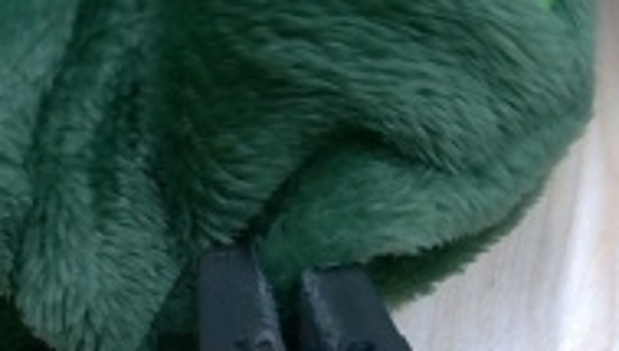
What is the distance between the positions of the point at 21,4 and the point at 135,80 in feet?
0.07

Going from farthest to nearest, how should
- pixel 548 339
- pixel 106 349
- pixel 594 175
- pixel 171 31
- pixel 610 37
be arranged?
1. pixel 610 37
2. pixel 594 175
3. pixel 548 339
4. pixel 171 31
5. pixel 106 349

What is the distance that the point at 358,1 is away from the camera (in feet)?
0.35

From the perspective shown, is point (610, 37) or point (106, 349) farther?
point (610, 37)

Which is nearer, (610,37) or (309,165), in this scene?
(309,165)

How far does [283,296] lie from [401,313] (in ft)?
0.21

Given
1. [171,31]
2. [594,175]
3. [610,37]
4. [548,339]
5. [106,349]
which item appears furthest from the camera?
[610,37]

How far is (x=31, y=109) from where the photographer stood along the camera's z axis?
0.11 meters

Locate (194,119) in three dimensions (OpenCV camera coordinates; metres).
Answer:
(-0.015, -0.007, 0.094)

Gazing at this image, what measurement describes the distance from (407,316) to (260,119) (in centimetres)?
7.8

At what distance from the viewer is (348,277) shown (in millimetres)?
91

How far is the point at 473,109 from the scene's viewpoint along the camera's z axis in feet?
0.35

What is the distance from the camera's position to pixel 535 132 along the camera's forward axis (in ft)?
0.35

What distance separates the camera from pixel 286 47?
105 millimetres

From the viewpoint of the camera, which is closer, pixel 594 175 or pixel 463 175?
pixel 463 175

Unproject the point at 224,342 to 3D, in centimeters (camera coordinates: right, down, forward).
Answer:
(-0.9, 1.8, 7.7)

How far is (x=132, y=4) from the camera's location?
112 millimetres

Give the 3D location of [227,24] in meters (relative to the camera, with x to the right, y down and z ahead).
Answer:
(-0.012, -0.022, 0.107)

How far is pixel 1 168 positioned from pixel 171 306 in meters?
0.04

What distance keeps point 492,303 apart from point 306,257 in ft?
0.27

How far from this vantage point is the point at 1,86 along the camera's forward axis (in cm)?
10.6

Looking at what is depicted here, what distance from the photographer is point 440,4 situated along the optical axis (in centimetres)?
10.5
